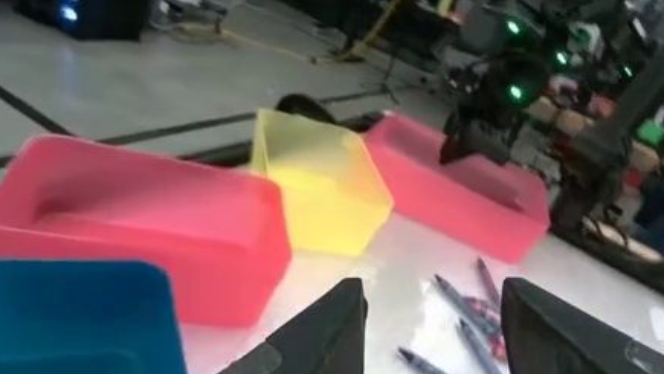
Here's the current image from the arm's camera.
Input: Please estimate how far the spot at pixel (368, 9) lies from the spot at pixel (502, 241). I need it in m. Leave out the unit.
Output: 3.659
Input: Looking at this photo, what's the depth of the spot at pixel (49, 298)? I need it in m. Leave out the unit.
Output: 0.295
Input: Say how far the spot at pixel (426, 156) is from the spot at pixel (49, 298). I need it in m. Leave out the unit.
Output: 0.568
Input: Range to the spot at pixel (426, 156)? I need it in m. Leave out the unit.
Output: 0.760
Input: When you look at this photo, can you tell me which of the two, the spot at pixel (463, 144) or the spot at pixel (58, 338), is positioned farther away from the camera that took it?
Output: spot at pixel (463, 144)
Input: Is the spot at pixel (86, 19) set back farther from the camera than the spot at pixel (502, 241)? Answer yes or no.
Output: yes
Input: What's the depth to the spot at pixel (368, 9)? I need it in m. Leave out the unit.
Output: 3.953
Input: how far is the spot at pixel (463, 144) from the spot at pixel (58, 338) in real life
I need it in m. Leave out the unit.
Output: 0.462
